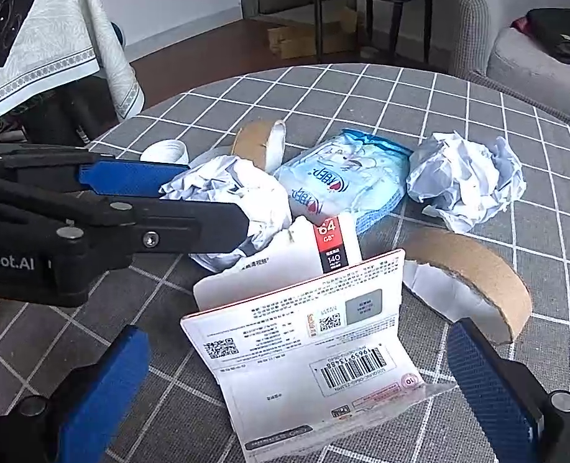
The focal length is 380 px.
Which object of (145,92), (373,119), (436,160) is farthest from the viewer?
(145,92)

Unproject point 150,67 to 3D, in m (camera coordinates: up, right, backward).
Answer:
(0.825, -0.689, -1.729)

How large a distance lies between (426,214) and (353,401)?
0.327 feet

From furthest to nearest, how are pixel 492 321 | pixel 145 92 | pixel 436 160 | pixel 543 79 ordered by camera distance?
1. pixel 145 92
2. pixel 543 79
3. pixel 436 160
4. pixel 492 321

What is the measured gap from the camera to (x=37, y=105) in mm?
1068

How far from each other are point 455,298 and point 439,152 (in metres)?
0.071

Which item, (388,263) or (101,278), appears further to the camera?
(101,278)

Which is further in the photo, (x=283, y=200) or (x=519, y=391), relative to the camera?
(x=283, y=200)

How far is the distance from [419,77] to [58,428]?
35.2 centimetres

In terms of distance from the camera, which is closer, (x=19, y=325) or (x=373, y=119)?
(x=19, y=325)

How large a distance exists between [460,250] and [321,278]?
62 millimetres

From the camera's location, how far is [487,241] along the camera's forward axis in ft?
0.591

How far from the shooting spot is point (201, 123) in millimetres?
272

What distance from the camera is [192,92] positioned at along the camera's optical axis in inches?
12.10

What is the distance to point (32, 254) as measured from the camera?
7.9 cm

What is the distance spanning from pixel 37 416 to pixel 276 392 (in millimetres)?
90

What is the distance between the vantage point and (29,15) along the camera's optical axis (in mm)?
479

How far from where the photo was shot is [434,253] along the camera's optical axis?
0.143m

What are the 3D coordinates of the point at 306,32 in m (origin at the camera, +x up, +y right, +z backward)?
(0.960, 0.101, -1.669)

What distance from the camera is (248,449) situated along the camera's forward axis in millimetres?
122

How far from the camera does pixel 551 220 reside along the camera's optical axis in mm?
186

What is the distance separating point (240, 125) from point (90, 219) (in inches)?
7.45

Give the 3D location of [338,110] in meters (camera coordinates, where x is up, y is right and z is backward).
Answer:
(0.090, 0.040, -0.274)
